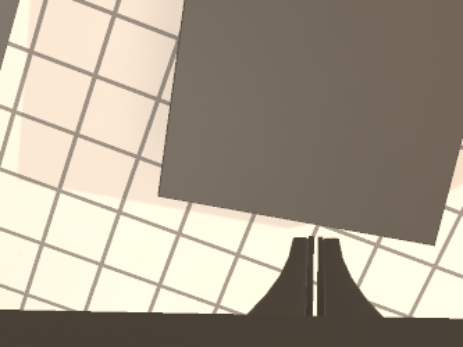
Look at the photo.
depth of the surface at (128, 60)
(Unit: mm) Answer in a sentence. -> Looking through the camera, the surface at (128, 60) is about 452 mm away.
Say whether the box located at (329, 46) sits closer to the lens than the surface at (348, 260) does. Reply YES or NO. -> YES
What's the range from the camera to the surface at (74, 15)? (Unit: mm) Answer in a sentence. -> The depth of the surface at (74, 15) is 447 mm.
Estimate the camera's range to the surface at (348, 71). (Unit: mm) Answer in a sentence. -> The range from the camera to the surface at (348, 71) is 388 mm.
